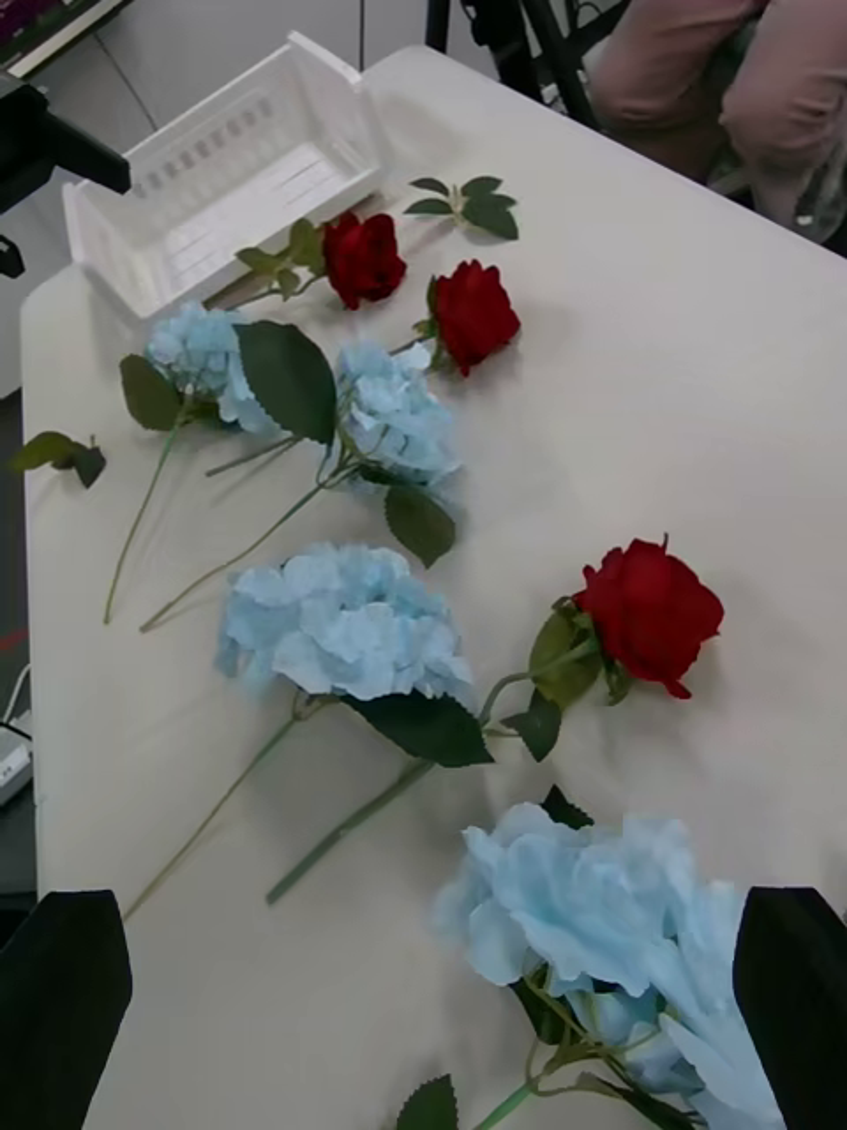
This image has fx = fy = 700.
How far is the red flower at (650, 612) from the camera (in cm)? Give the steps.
True size ≈ 7.2 cm
Edge pixels: (604, 559), (693, 661)
Size in pixels = √((693 − 604)² + (661 − 559)²) = 135 px
Distance = focal length × true size / size in pixels = 700 × 7.2 / 135 = 37.3 cm
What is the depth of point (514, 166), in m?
0.745
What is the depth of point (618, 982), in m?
0.262
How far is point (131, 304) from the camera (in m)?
0.794
